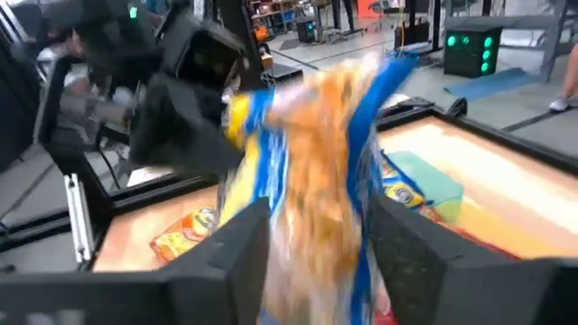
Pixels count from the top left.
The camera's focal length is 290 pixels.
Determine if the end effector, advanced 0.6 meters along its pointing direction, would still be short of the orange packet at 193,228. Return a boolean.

false

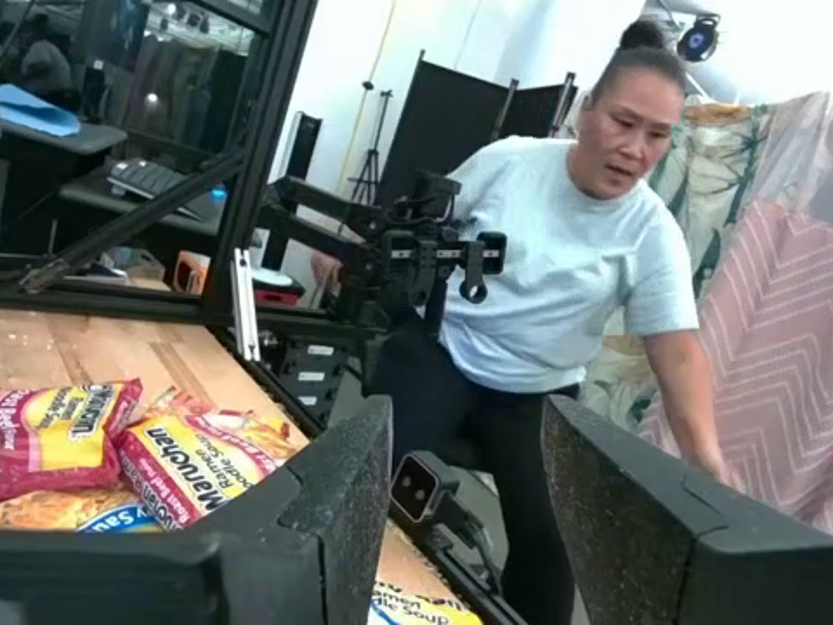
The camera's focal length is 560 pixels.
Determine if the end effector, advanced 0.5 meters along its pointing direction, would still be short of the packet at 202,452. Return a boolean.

false

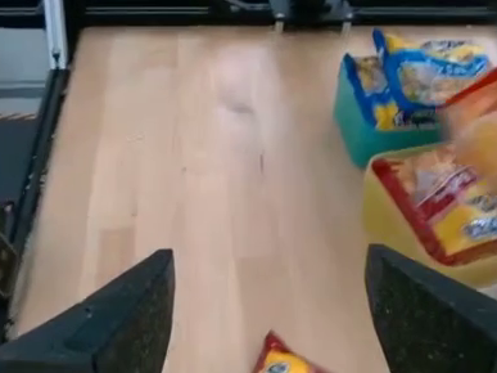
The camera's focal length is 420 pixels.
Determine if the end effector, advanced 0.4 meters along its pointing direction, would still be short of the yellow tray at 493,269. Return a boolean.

false

